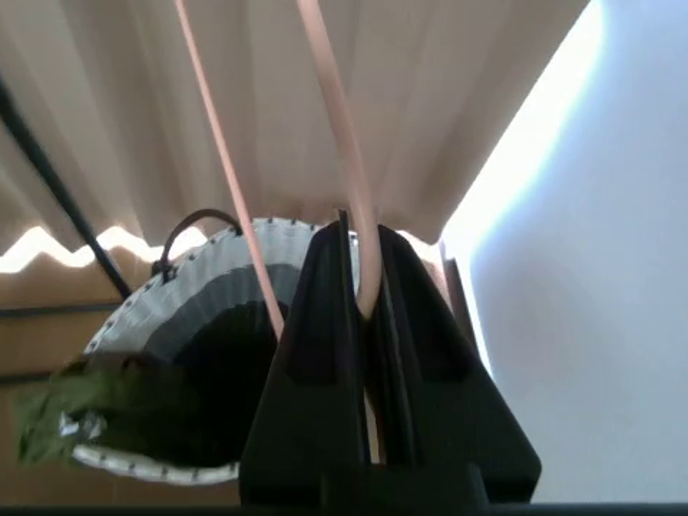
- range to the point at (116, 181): 95 cm
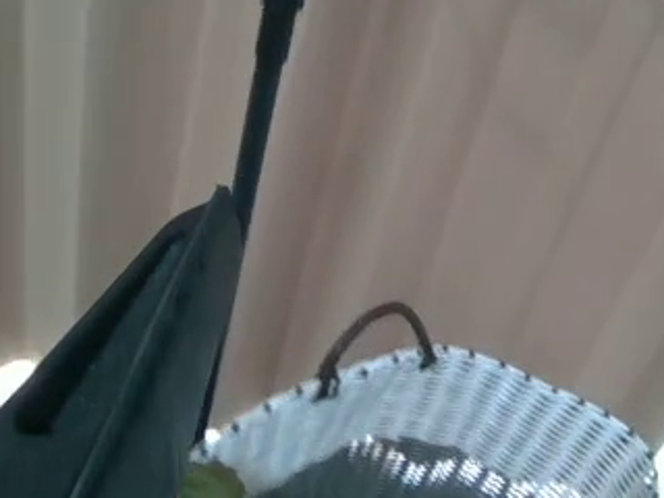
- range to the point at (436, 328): 103 cm
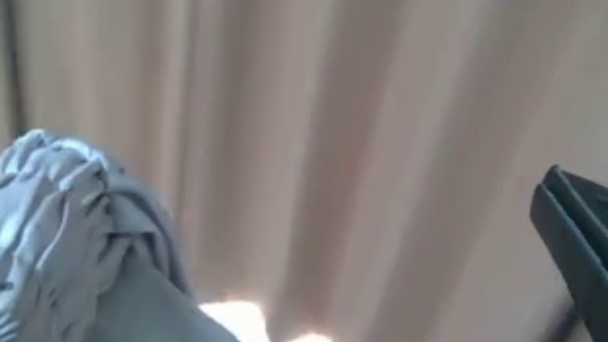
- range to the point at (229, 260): 114 cm
